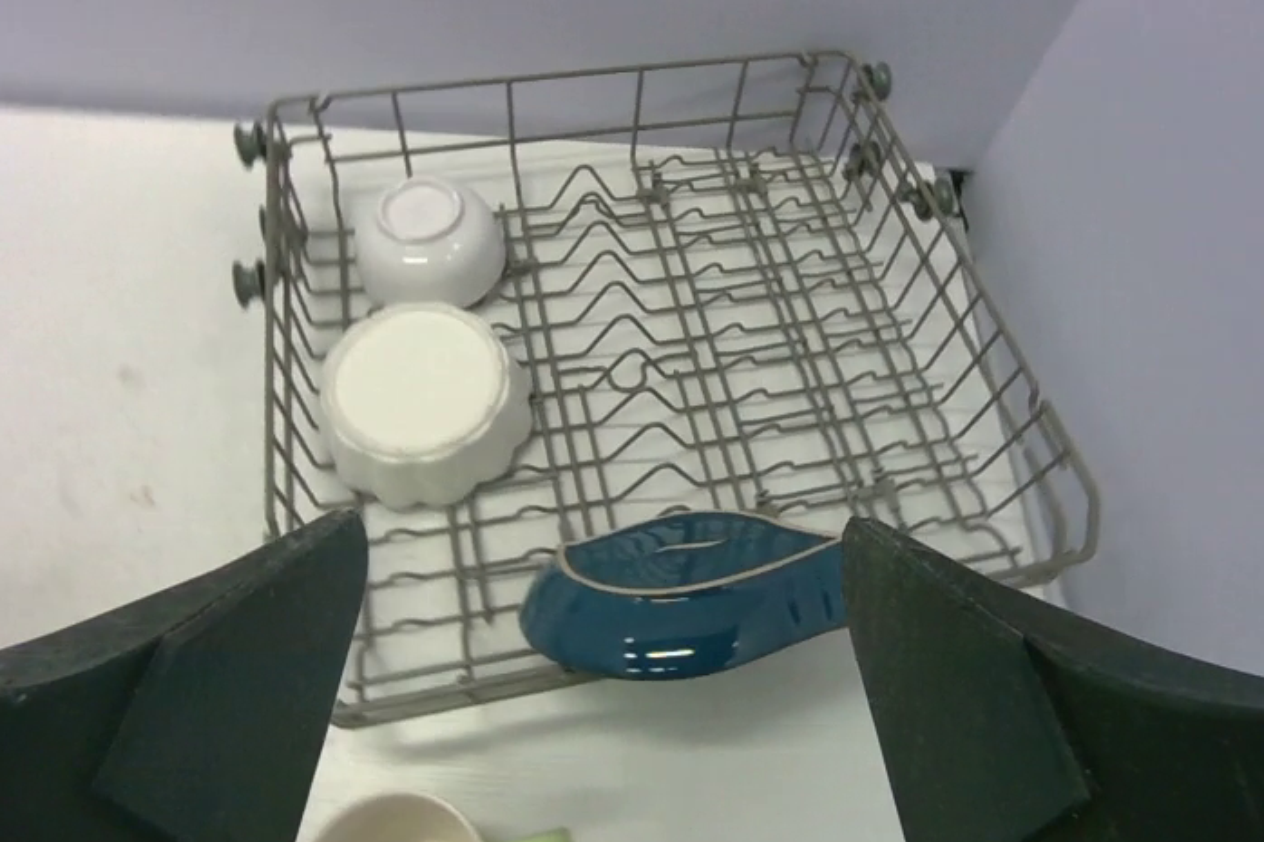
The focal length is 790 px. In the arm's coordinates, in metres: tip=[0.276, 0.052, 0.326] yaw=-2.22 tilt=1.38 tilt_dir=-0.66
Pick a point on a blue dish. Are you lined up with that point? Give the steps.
Blue dish: pixel (689, 593)
Going straight down, the gripper lands at: (564, 751)
Gap right in the image: about 0.054 m
Gap up in the image: about 0.056 m
Image right, in the arm's axes = (cos(yaw), sin(yaw)) = (cos(-2.22), sin(-2.22)) = (-0.605, -0.797)
Image up, in the arm's axes = (-sin(yaw), cos(yaw)) = (0.797, -0.605)
Move = gap right * image right + gap up * image up = 0.054 * (-0.605, -0.797) + 0.056 * (0.797, -0.605) = (0.012, -0.077) m
Target = tip + move = (0.276, 0.052) + (0.012, -0.077) = (0.288, -0.025) m
Length of the move = sqrt(0.012^2 + (-0.077)^2) = 0.078 m
Lined up (within 0.02 m)? 0.078 >= 0.02, so no
